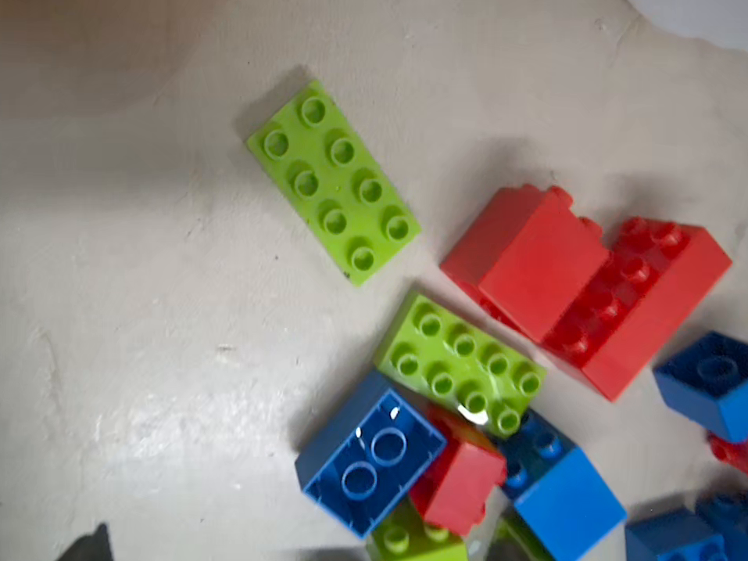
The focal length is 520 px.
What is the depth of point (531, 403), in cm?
22.4
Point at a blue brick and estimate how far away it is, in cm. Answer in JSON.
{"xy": [360, 465], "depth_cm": 19.4}
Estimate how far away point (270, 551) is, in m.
0.215
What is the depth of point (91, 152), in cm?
18.0
